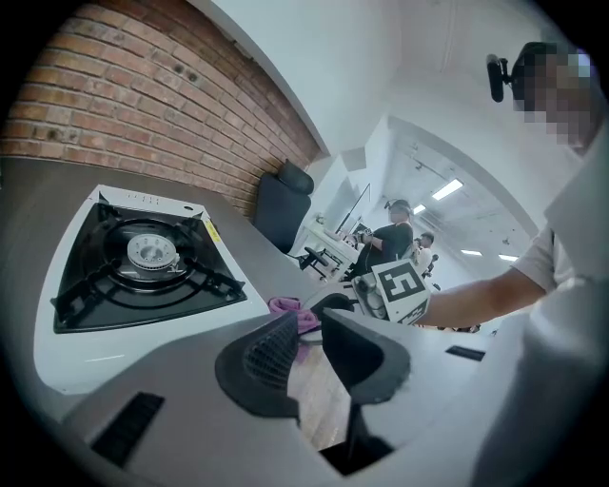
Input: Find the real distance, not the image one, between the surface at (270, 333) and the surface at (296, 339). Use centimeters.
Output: 4.1
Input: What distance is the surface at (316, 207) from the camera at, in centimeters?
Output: 140.8
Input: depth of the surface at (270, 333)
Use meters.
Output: 0.073
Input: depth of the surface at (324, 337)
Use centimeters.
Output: 9.8
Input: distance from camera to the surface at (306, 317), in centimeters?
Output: 18.0
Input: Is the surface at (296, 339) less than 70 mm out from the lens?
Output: no
